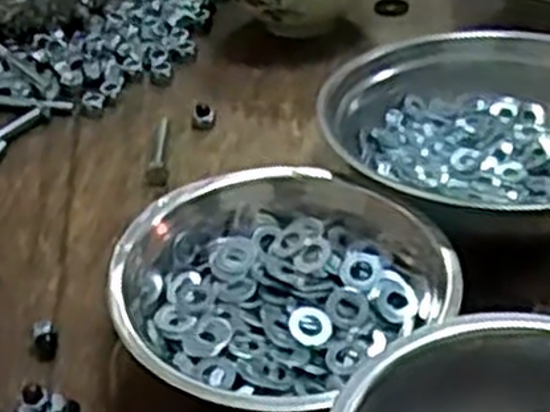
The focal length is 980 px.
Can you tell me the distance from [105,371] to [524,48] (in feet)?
1.16

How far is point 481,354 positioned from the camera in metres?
0.48

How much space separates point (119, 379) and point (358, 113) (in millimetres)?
250

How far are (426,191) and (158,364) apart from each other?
25.4cm

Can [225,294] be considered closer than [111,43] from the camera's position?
Yes

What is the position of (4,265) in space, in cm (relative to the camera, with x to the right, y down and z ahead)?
(-17.8, 3.9, 63.1)

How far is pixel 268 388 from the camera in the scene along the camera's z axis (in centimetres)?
51.2

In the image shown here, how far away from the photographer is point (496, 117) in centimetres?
72.7

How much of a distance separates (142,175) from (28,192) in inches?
3.31

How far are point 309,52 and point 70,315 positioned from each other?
0.36 m

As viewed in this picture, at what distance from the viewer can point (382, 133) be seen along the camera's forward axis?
0.70m

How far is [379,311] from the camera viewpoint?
0.55m

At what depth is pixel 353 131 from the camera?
675 mm

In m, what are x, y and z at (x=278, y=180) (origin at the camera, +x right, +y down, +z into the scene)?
(0.002, -0.015, 0.583)

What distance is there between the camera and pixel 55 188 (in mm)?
706

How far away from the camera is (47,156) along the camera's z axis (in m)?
0.74

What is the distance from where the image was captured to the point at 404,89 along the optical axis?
0.74 m

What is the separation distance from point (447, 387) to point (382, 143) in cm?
25.3

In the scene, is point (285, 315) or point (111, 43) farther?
point (111, 43)

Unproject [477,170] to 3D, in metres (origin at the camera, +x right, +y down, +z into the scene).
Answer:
(0.139, -0.025, 0.693)
